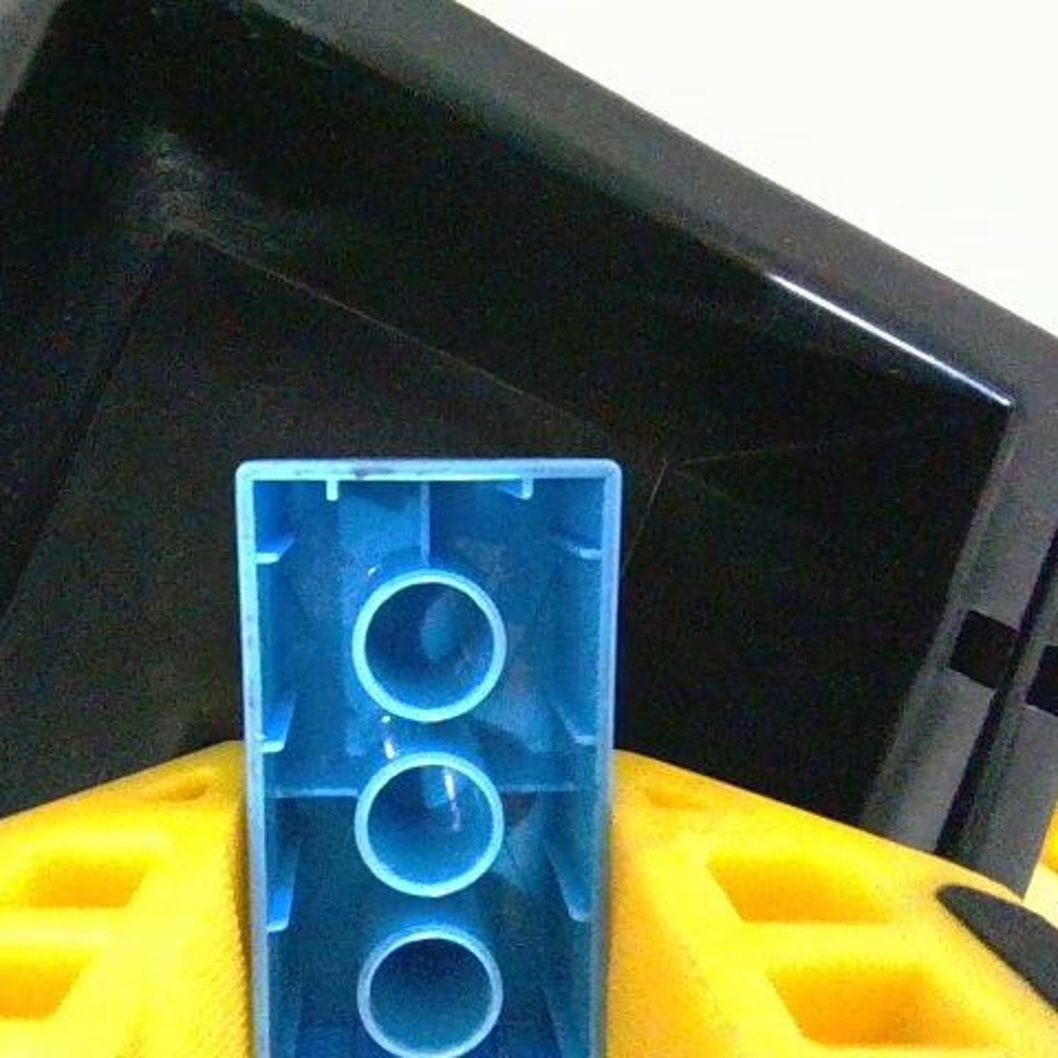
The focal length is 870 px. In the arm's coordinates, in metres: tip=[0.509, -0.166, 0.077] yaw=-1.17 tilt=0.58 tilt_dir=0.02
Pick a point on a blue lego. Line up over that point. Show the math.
Blue lego: pixel (366, 821)
Where the gripper would land: (428, 794)
Gap right in the picture: about -0.009 m
Gap up in the picture: about 0.003 m
Picture right, in the arm's axes = (cos(yaw), sin(yaw)) = (cos(-1.17), sin(-1.17)) = (0.390, -0.921)
Picture up, in the arm's axes = (-sin(yaw), cos(yaw)) = (0.921, 0.390)
Move = gap right * picture right + gap up * picture up = -0.009 * (0.390, -0.921) + 0.003 * (0.921, 0.390) = (-0.001, 0.009) m
New position = tip + move = (0.509, -0.166) + (-0.001, 0.009) = (0.508, -0.157) m
Distance to move = sqrt((-0.001)^2 + 0.009^2) = 0.009 m
Lined up before the move (within 0.02 m)? 0.009 < 0.02, so yes
